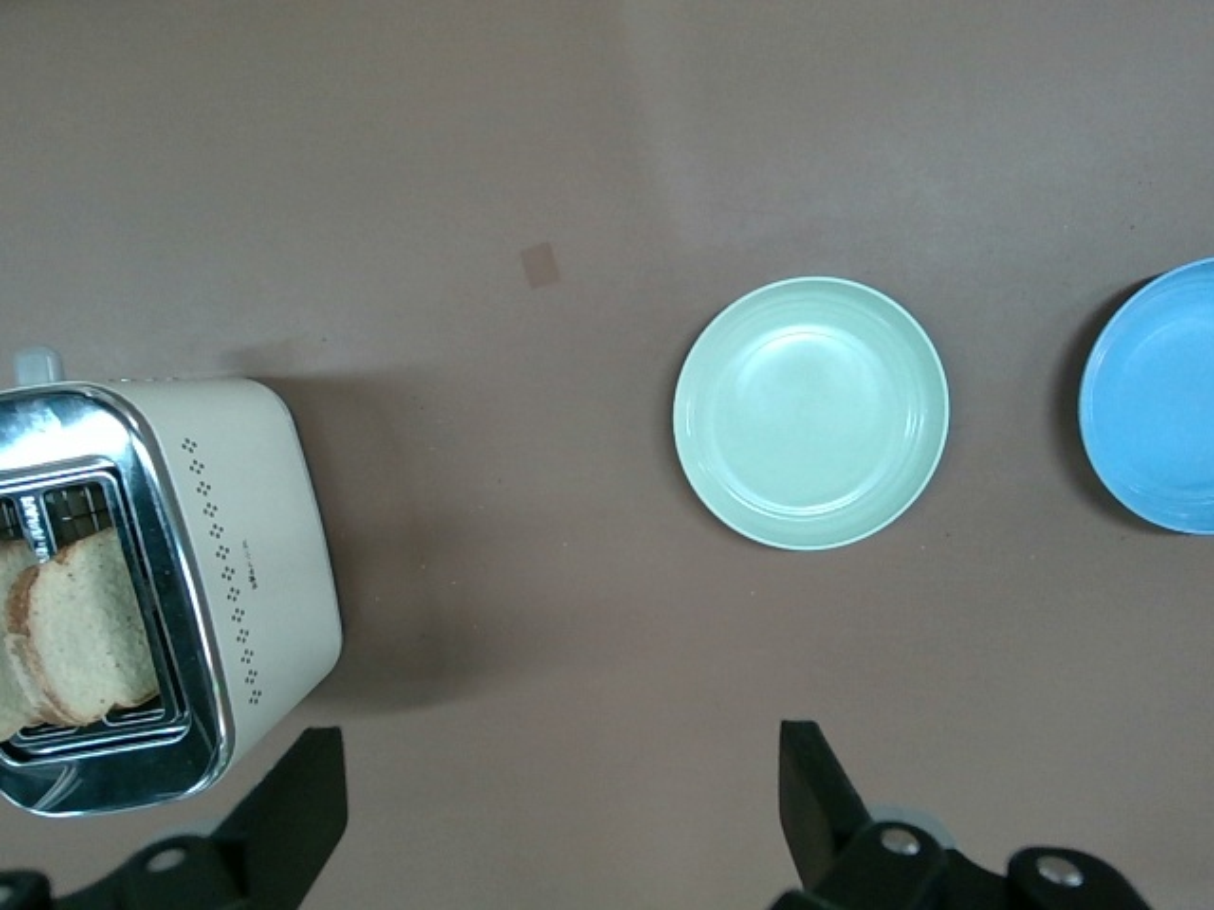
Q1. Okay, the pale green plate near x=810, y=397 versus the bread slice near x=78, y=636: which one's closer to the camera?
A1. It's the bread slice.

Q2. how wide the pale green plate near x=810, y=397 is?
A2. About 198 mm.

Q3. How big is the bread slice near x=78, y=636 along its longest side?
A3. Around 91 mm long.

Q4. Calculate the distance from the bread slice near x=78, y=636 to the pale green plate near x=810, y=397.
A4. roughly 482 mm

Q5. What's the depth of the blue plate near x=1148, y=378 in this frame?
A5. 532 mm, roughly.

